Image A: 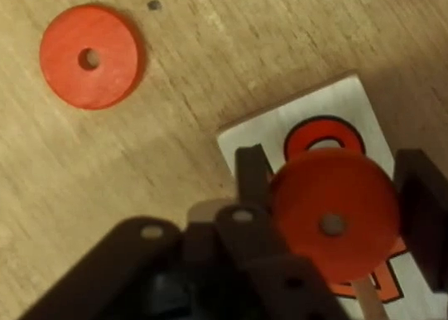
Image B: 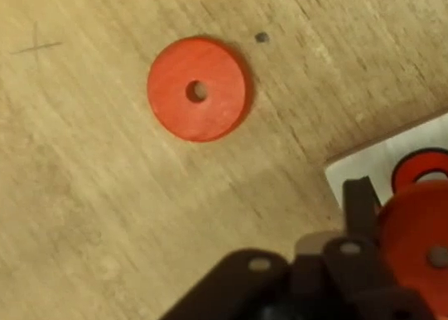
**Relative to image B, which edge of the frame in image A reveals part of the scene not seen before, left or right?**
Right

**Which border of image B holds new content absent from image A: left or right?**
Left

